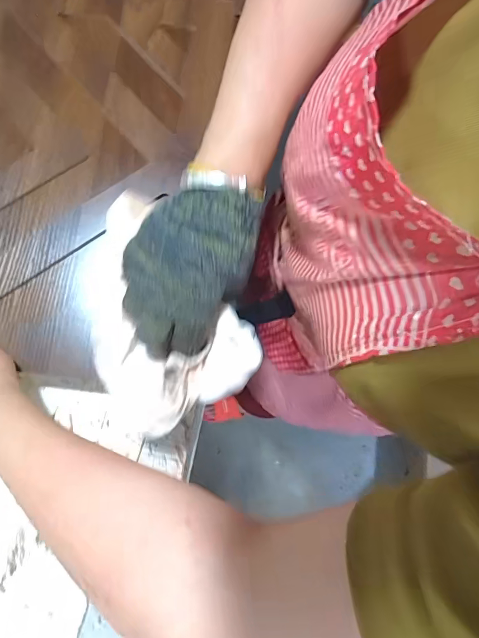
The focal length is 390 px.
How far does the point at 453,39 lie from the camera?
0.170 meters

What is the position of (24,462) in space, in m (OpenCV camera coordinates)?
(-0.131, 0.083, 0.234)

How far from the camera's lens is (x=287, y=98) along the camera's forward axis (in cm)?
25.6

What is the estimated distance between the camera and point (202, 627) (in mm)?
171

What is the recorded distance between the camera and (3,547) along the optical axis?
340 mm

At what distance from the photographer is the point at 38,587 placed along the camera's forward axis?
0.340 metres

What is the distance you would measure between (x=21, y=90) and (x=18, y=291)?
215mm

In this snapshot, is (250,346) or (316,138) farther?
(250,346)

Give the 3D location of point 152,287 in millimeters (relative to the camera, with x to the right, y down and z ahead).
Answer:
(-62, -25, 264)

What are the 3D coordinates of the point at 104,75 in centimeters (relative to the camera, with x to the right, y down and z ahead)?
(-14.7, -26.4, 38.0)

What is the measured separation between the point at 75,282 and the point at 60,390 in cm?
10.3

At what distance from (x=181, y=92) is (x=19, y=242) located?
0.752 ft

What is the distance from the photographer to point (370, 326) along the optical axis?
0.667ft

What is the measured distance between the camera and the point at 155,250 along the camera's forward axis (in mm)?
264

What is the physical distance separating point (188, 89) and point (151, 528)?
1.307 ft

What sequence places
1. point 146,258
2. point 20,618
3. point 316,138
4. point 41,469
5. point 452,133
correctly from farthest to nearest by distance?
point 20,618, point 146,258, point 41,469, point 316,138, point 452,133

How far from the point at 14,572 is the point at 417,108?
17.57 inches

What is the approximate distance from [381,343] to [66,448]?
0.628 feet

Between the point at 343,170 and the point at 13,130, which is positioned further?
the point at 13,130

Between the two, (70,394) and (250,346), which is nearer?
(250,346)

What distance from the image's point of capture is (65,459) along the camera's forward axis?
0.232 metres

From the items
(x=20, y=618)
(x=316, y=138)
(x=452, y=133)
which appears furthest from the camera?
(x=20, y=618)

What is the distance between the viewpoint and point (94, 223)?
1.154ft
